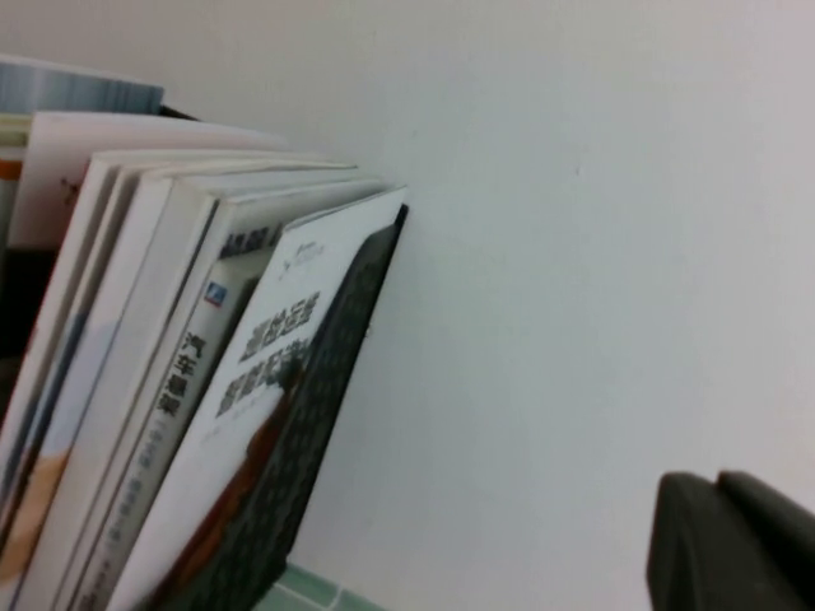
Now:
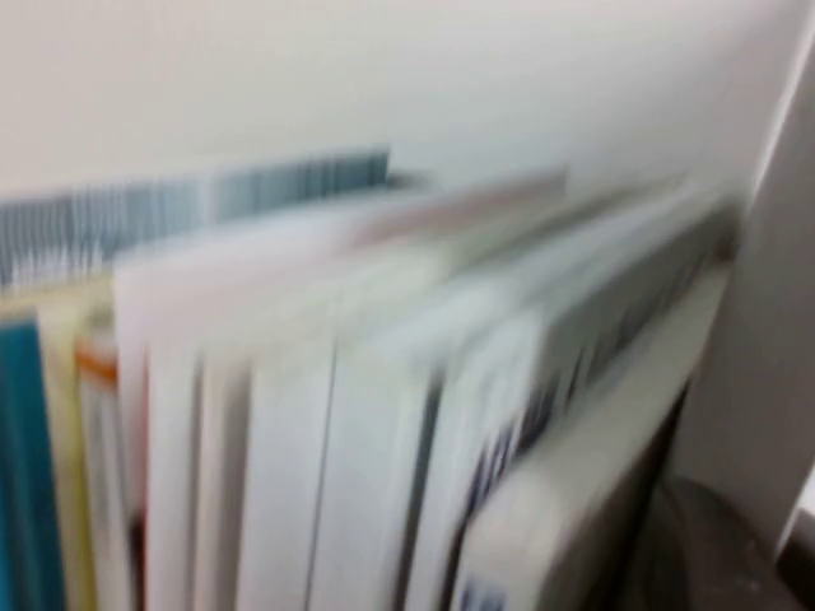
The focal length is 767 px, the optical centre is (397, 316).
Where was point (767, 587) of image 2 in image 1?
on the gripper
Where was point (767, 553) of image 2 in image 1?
on the gripper
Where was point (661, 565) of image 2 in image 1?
on the gripper
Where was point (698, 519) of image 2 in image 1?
on the gripper
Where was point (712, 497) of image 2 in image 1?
on the gripper
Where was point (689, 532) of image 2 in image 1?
on the gripper
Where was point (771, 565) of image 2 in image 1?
on the gripper
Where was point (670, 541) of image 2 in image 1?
on the gripper
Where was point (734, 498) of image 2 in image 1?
on the gripper
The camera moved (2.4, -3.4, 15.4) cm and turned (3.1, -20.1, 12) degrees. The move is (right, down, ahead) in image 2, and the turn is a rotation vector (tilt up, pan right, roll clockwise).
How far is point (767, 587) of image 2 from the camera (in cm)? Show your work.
In image 1: it moves with the camera, so can't triangulate
Depth by eye: about 8.2 cm
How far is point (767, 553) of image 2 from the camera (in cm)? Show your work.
In image 1: it moves with the camera, so can't triangulate
Depth by eye: about 9.2 cm
